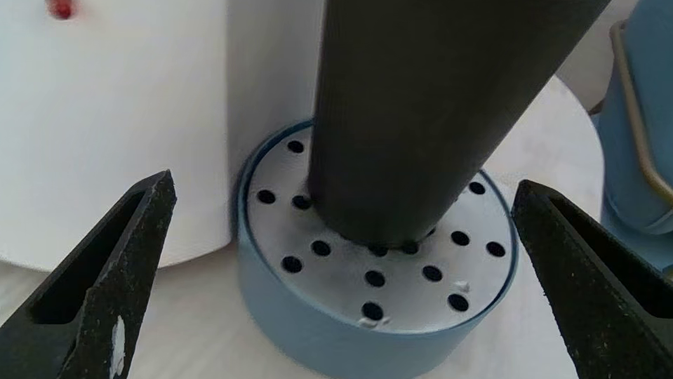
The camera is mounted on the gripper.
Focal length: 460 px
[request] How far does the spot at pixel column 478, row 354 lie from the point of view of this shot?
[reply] The spot at pixel column 478, row 354 sits about 22cm away.
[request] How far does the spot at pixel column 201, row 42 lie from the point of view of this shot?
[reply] The spot at pixel column 201, row 42 sits about 13cm away.
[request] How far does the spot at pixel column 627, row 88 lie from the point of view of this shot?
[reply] The spot at pixel column 627, row 88 sits about 83cm away.
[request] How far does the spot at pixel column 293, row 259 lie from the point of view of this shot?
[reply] The spot at pixel column 293, row 259 sits about 18cm away.
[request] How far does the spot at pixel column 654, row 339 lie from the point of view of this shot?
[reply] The spot at pixel column 654, row 339 sits about 7cm away.
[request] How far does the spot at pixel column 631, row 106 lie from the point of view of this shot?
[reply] The spot at pixel column 631, row 106 sits about 78cm away.
